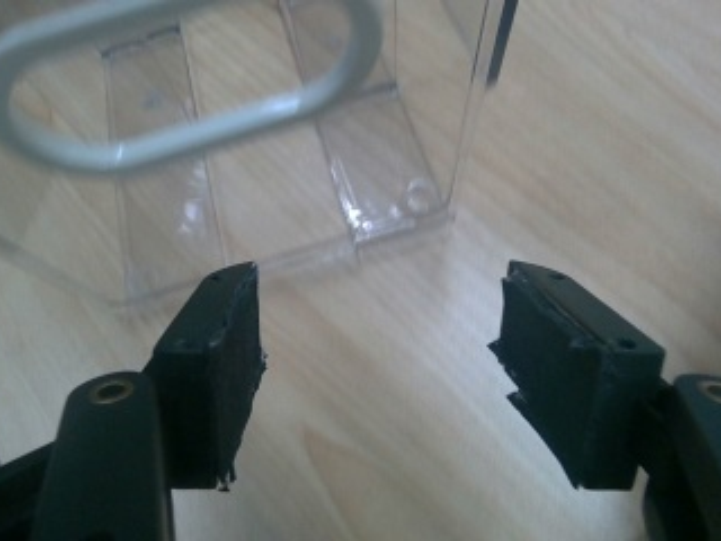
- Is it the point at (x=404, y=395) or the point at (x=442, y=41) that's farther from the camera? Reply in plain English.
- The more distant is the point at (x=442, y=41).
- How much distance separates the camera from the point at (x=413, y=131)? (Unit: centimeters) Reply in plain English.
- The depth is 22.6 centimetres.
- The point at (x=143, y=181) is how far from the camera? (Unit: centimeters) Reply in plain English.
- It's about 23.0 centimetres away.
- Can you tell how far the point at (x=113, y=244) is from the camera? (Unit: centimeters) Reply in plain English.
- It's roughly 21.9 centimetres from the lens.
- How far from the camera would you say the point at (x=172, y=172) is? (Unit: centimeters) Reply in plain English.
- 23.0 centimetres, roughly.
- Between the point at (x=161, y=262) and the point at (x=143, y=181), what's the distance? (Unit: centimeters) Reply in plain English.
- About 4.5 centimetres apart.
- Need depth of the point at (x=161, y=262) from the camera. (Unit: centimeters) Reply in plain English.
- 21.3 centimetres or so.
